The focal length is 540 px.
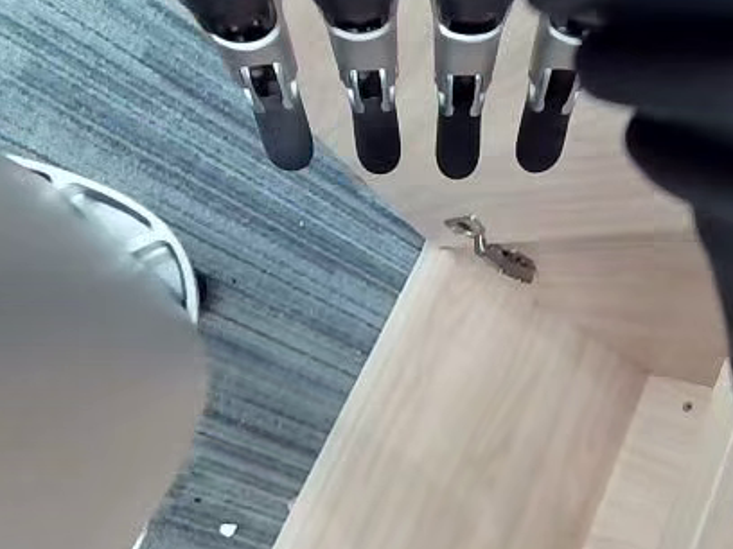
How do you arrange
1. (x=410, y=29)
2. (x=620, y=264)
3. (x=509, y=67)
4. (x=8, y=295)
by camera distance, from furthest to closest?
(x=620, y=264) → (x=410, y=29) → (x=509, y=67) → (x=8, y=295)

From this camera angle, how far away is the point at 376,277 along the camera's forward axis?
670 mm

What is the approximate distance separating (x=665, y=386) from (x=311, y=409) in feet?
1.50

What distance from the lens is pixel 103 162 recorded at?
58.3 cm

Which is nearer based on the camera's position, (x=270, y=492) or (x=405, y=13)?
(x=405, y=13)

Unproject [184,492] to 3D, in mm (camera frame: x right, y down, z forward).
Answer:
(-187, 228, 613)

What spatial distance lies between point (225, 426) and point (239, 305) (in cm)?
13.0

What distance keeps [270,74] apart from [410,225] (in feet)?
1.67

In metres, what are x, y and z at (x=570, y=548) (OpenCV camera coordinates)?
(0.260, 0.348, 0.678)

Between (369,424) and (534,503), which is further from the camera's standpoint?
(534,503)

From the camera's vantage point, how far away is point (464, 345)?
0.63 m

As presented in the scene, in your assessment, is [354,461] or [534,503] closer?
[354,461]

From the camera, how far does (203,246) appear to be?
61.2 centimetres

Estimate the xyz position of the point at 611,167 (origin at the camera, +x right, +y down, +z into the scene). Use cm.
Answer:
(14.0, -6.1, 29.5)

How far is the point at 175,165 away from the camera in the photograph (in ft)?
1.98

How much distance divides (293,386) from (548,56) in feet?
1.88

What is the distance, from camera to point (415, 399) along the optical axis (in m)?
0.61

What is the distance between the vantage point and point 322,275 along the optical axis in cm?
65.0

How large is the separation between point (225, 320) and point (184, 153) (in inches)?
7.19

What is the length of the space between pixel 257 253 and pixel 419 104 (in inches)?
11.98

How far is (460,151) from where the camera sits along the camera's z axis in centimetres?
16.7

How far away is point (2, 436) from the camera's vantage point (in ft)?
0.46

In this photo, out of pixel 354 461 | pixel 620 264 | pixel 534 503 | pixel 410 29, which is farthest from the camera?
pixel 534 503
